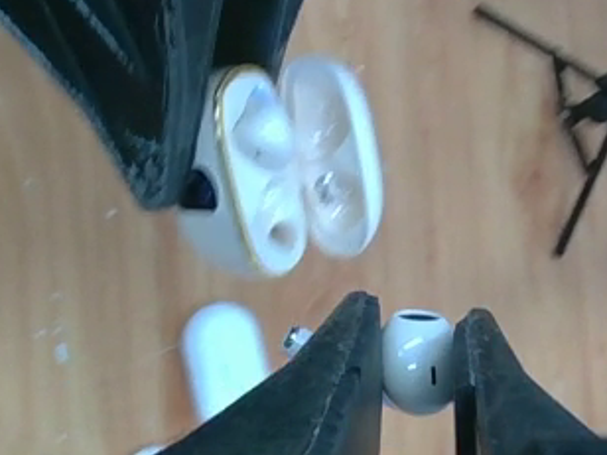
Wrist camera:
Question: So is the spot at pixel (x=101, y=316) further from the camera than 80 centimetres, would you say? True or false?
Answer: false

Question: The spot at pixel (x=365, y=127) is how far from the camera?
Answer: 21.5 centimetres

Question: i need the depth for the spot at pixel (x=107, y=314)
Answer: 43.1 centimetres

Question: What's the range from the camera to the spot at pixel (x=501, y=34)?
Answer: 60.7 centimetres

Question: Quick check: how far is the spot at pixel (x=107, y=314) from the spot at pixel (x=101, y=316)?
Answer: 0.3 centimetres

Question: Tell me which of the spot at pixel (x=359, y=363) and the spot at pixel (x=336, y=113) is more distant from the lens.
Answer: the spot at pixel (x=336, y=113)

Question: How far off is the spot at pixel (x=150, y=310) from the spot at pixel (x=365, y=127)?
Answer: 25.3 centimetres

